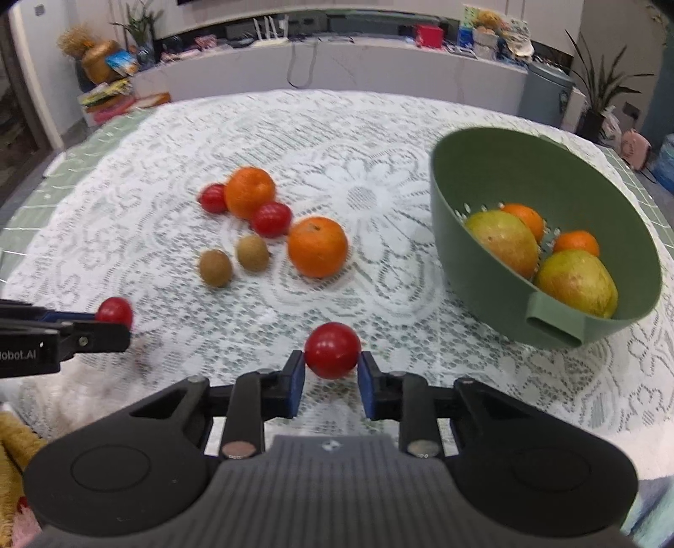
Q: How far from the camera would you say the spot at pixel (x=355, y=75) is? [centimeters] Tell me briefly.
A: 140.5cm or so.
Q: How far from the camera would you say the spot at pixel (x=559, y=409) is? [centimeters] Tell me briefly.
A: 16.3cm or so.
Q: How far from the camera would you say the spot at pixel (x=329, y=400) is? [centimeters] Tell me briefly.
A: 18.2cm or so.
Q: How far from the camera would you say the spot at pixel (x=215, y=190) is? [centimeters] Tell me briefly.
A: 27.7cm or so.
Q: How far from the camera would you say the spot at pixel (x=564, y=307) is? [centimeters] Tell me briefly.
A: 11.7cm or so.
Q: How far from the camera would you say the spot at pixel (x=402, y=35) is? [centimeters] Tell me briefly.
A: 135.8cm or so.
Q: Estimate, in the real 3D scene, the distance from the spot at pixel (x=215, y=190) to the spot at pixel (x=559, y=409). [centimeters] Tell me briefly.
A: 34.0cm
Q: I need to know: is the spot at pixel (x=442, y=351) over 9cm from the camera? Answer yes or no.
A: yes
